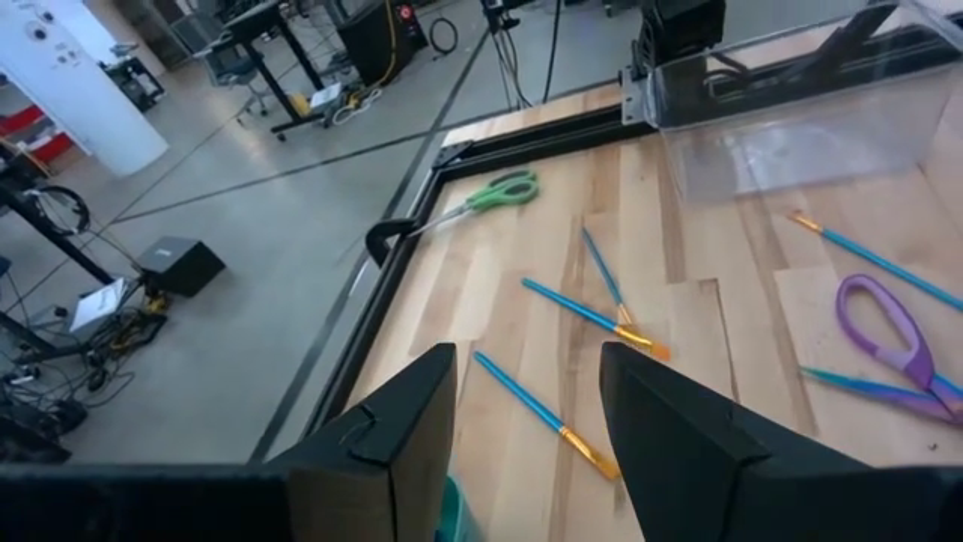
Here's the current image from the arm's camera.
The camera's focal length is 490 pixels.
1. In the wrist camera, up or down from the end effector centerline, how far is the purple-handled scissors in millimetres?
122 down
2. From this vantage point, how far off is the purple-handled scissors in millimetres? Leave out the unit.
299
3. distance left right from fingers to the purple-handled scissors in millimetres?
270 right
